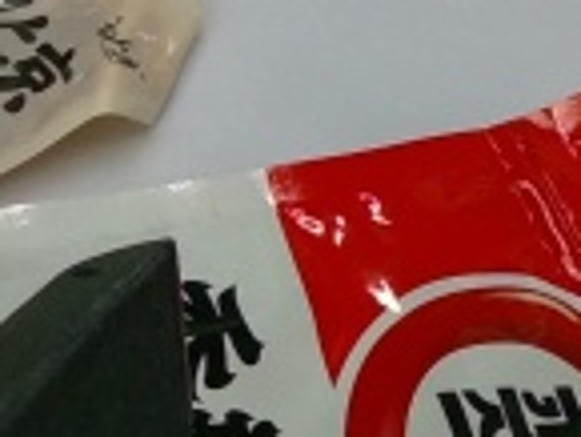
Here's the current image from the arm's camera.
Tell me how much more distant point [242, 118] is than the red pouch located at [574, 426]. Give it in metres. 0.049
